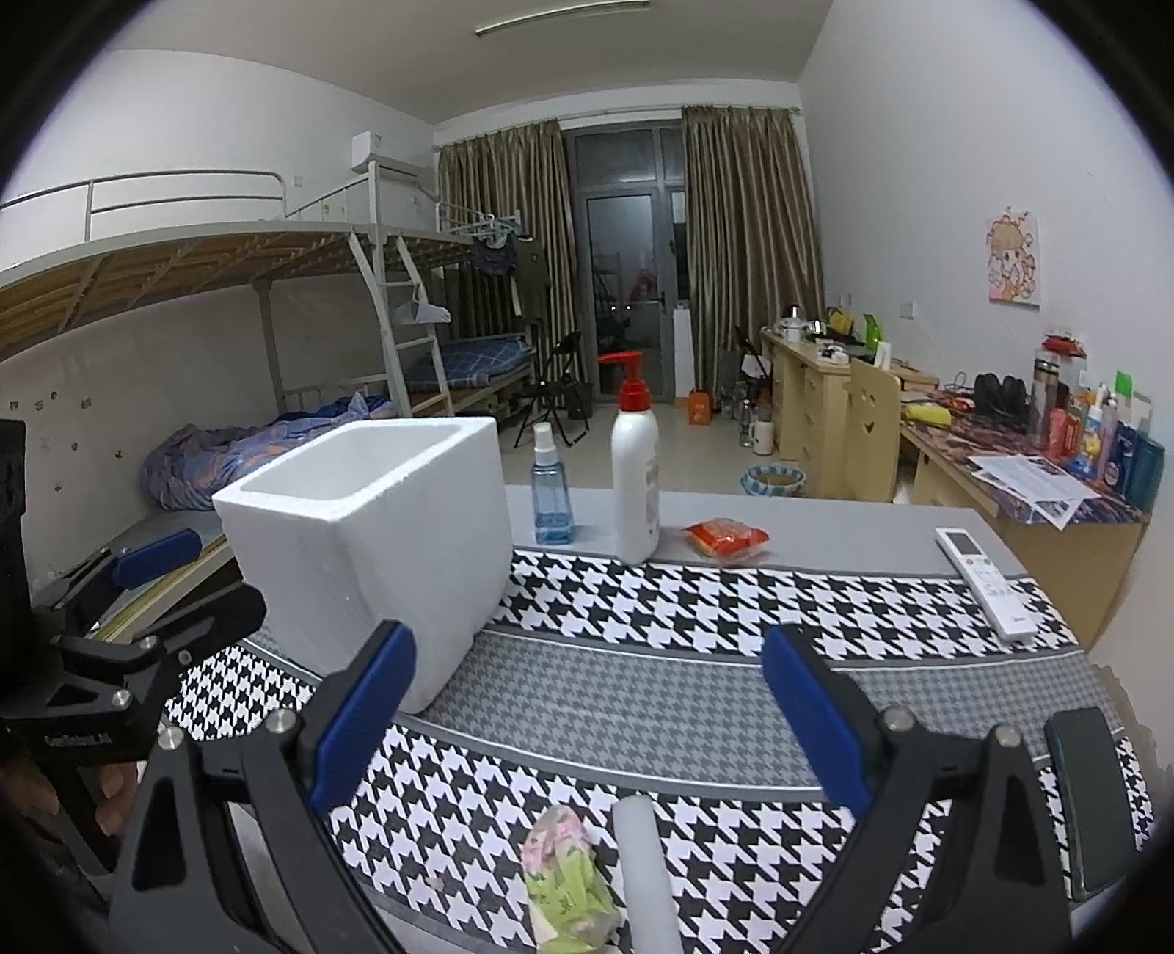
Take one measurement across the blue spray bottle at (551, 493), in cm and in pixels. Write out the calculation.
Real size ≈ 13.3 cm
Edges: (546, 422), (555, 545)
Apparent size = sqrt((555 - 546)^2 + (545 - 422)^2) = 123 px
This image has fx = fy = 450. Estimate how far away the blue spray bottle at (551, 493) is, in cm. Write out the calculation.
Distance from the camera = focal length * real size / apparent size = 450 * 13.3 / 123 = 48.7 cm
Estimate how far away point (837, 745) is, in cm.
6.8
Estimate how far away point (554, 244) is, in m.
3.450
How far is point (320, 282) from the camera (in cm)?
240.3
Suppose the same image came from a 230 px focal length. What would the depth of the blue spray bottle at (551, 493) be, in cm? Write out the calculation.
Distance from the camera = focal length * real size / apparent size = 230 * 13.3 / 123 = 24.9 cm
